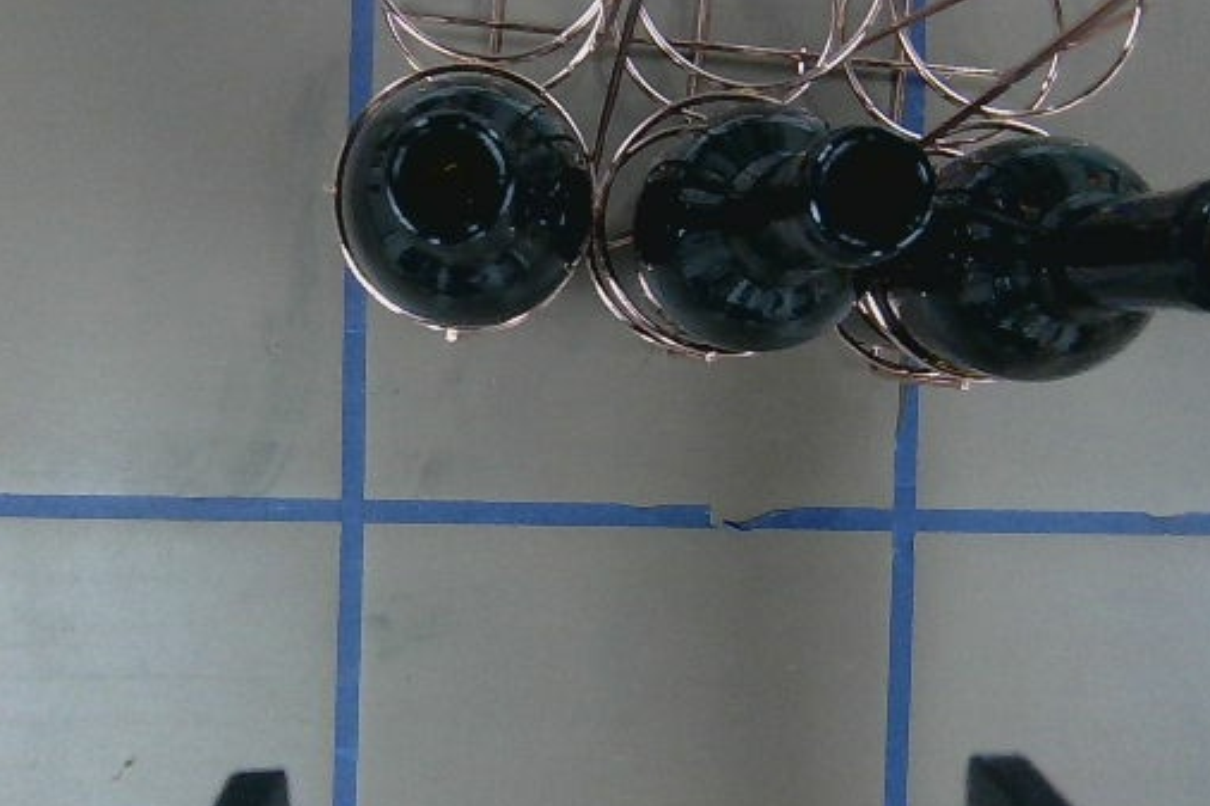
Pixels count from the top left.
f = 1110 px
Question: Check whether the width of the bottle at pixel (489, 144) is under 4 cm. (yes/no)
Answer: no

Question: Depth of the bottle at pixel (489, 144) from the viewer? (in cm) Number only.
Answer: 22.5

